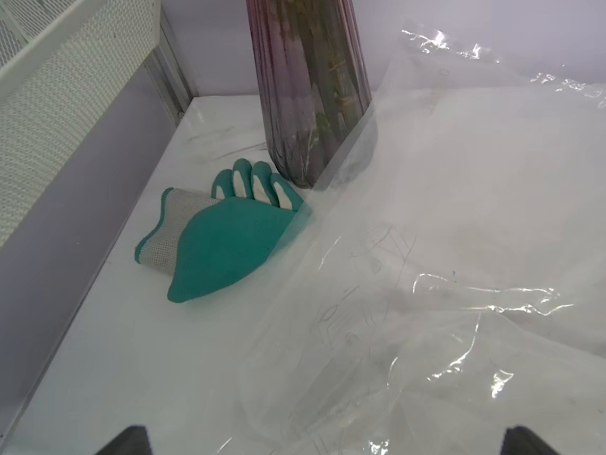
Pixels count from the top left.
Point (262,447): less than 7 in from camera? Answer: Nope
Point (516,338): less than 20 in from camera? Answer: Yep
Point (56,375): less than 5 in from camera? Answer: Nope
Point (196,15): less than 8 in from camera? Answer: Nope
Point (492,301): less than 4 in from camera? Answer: Nope
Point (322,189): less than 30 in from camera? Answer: Yep
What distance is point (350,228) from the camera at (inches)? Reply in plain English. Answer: Roughly 11.7 in from the viewpoint.
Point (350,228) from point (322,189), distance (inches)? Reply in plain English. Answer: 2.0 in or so.
